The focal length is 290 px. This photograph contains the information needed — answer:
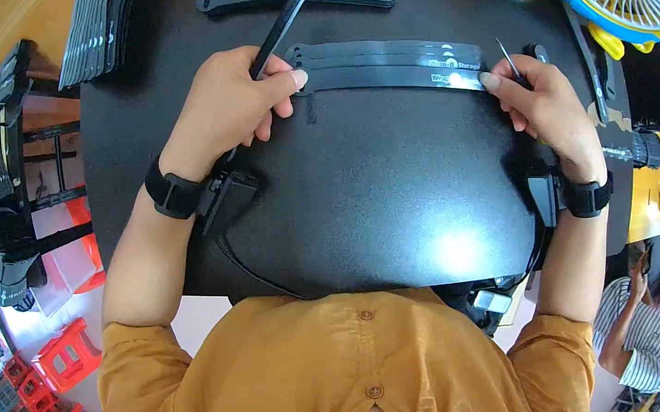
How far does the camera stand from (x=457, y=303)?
0.47 metres

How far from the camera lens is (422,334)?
22.5cm

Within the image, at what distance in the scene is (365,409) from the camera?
179 millimetres

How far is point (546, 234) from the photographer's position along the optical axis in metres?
0.26

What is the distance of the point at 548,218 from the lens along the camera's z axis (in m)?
0.24

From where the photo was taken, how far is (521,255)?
279 millimetres

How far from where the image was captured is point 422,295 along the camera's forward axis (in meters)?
0.38

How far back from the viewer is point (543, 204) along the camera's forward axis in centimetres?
23.1

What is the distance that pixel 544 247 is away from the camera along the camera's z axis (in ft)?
0.87
